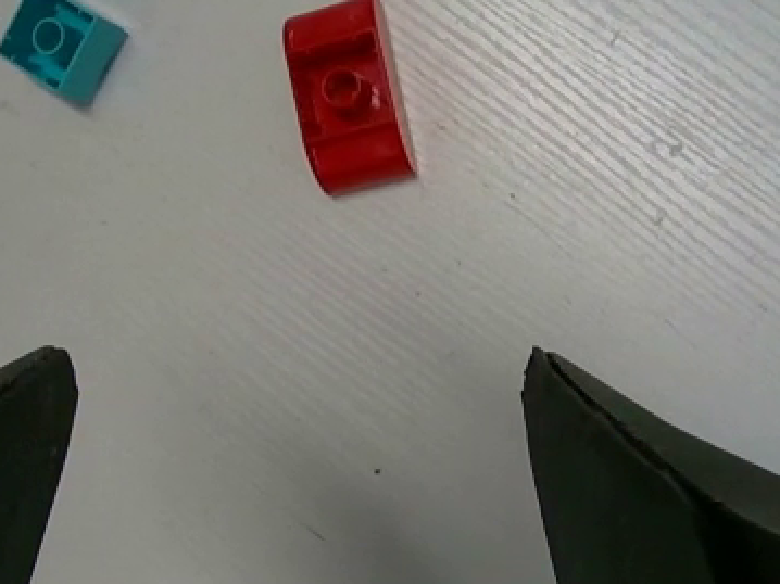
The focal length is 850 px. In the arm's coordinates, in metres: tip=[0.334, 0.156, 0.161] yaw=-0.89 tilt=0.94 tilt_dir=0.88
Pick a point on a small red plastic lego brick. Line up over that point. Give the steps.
Small red plastic lego brick: at (348, 107)
Where the gripper would land: (428, 337)
Gap right in the picture ≈ -0.023 m
Gap up in the picture ≈ 0.075 m
Picture right, in the arm's axes = (cos(yaw), sin(yaw)) = (cos(-0.89), sin(-0.89)) = (0.629, -0.777)
Picture up, in the arm's axes = (-sin(yaw), cos(yaw)) = (0.777, 0.629)
Move = gap right · picture right + gap up · picture up = -0.023 · (0.629, -0.777) + 0.075 · (0.777, 0.629) = (0.044, 0.065) m
Goal = tip + move = (0.334, 0.156) + (0.044, 0.065) = (0.378, 0.221) m
Distance to move = √(0.044² + 0.065²) = 0.078 m
Lined up to begin with (within 0.02 m)? 0.078 ≥ 0.02, so no
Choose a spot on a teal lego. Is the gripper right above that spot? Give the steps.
Teal lego: at (59, 42)
Where the gripper would land: (428, 337)
Gap right in the picture ≈ -0.134 m
Gap up in the picture ≈ 0.106 m
Picture right, in the arm's axes = (cos(yaw), sin(yaw)) = (cos(-0.89), sin(-0.89)) = (0.629, -0.777)
Picture up, in the arm's axes = (-sin(yaw), cos(yaw)) = (0.777, 0.629)
Move = gap right · picture right + gap up · picture up = -0.134 · (0.629, -0.777) + 0.106 · (0.777, 0.629) = (-0.002, 0.171) m
Goal = tip + move = (0.334, 0.156) + (-0.002, 0.171) = (0.332, 0.327) m
Distance to move = √((-0.002)² + 0.171²) = 0.171 m
Lined up (within 0.02 m)? 0.171 ≥ 0.02, so no
